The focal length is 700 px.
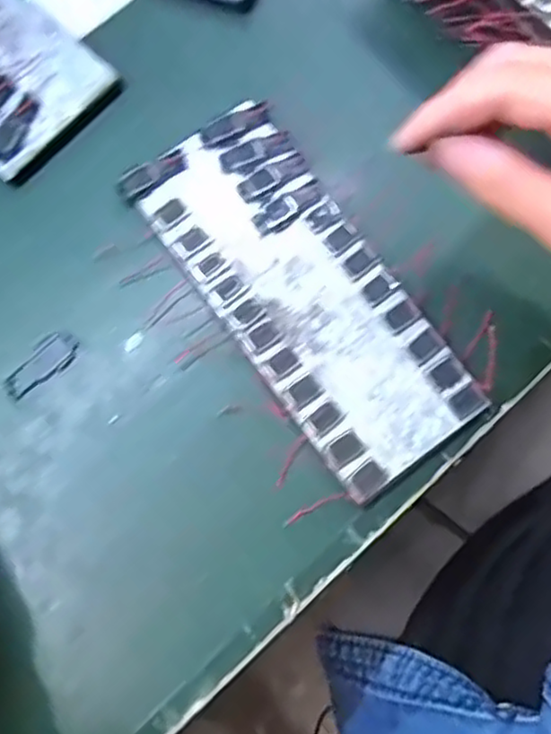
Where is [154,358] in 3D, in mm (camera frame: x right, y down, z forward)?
(-59, -5, 352)

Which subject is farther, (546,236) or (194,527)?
(194,527)

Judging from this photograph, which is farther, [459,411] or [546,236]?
[459,411]

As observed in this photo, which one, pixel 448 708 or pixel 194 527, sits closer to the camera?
pixel 194 527

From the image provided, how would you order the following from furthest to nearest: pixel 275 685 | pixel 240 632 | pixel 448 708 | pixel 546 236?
pixel 275 685 > pixel 448 708 > pixel 240 632 > pixel 546 236

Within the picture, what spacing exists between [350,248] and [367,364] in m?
0.06

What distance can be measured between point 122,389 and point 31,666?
5.10 inches

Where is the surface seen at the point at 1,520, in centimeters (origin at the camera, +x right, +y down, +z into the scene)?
(-12.9, 7.2, 34.4)

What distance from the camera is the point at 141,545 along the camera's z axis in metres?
0.34

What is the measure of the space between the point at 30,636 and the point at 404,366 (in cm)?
21.3

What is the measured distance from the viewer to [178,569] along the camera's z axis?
34.2 cm

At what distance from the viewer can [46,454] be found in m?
0.35

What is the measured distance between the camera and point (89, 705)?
13.05 inches

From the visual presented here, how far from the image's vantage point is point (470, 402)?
340 millimetres

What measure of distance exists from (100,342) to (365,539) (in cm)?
16.2

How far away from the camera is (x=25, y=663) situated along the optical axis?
1.095 feet

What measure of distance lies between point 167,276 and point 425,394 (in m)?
0.14

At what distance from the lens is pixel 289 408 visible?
1.120 feet

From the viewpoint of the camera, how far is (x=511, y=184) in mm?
252

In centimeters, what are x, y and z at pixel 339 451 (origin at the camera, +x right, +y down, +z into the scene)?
(3.1, 4.0, 33.7)

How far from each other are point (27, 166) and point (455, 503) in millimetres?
358

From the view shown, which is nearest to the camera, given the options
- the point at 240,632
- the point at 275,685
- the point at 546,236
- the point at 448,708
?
the point at 546,236

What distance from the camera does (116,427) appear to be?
0.35m
